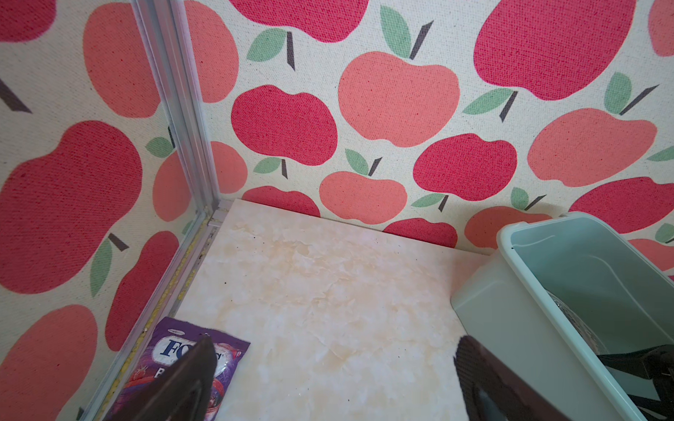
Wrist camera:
Report the depth value at pixel (568,64). Use mm.
339

Does pixel (155,398) or pixel (155,131) sit farther from the camera?
pixel (155,131)

Tell me how far into the scene pixel (332,113) sits, measured from the camera. Use mm.
408

Compute the depth of pixel (428,341) in camera coordinates. Use mm.
441

Which lies at the greater depth: pixel (179,284) or pixel (327,65)?
pixel (179,284)

how far is it pixel (155,398) to pixel (327,65)
Use mm.
384

Pixel (155,131) to pixel (568,64), how far? Use mm.
606

